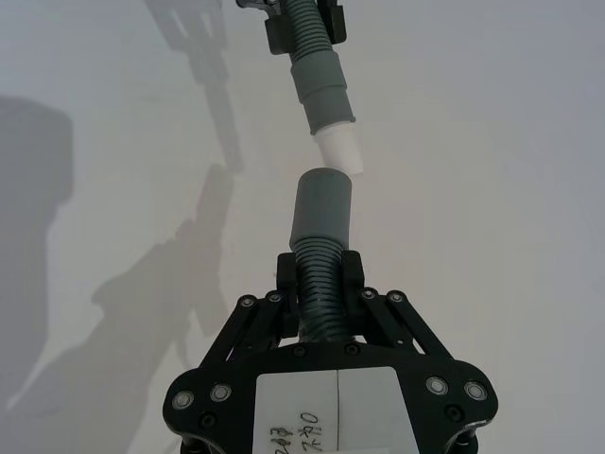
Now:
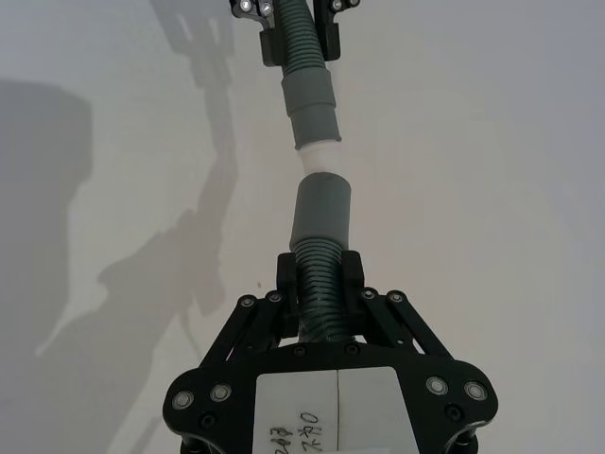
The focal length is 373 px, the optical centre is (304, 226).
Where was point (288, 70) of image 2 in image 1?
[297, 56]
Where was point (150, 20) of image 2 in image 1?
[146, 18]
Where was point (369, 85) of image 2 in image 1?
[358, 70]
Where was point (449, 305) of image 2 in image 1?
[455, 280]
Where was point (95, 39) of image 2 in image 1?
[95, 41]
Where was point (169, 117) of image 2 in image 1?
[175, 116]
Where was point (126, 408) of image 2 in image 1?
hidden
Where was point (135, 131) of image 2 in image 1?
[144, 132]
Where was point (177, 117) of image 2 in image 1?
[182, 115]
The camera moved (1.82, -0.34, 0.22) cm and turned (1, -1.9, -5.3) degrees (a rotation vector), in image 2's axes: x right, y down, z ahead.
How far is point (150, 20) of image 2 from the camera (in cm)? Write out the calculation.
Same point in image 1: (146, 18)
Lens distortion: small
Without the rotation = (146, 18) rotated by (-1, 1.9, 5.3) degrees = (181, 16)
Parallax in x = 181 - 150 = 31 px
Pixels from centre = 181 - 304 = -123 px
Depth = (focal length * move right - pixels from centre * move ahead) / parallax = (373 * 1.82 - (-123) * 0.22) / 31 = (678.86 - (-27.06)) / 31 = 705.92 / 31 = 22.8 cm
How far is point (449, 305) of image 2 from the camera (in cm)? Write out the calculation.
Same point in image 1: (455, 280)
Lens distortion: small
Without the rotation = (455, 280) rotated by (-1, 1.9, 5.3) degrees = (464, 302)
Parallax in x = 464 - 449 = 15 px
Pixels from centre = 464 - 304 = 160 px
Depth = (focal length * move right - pixels from centre * move ahead) / parallax = (373 * 1.82 - 160 * 0.22) / 15 = (678.86 - 35.2) / 15 = 643.66 / 15 = 42.9 cm
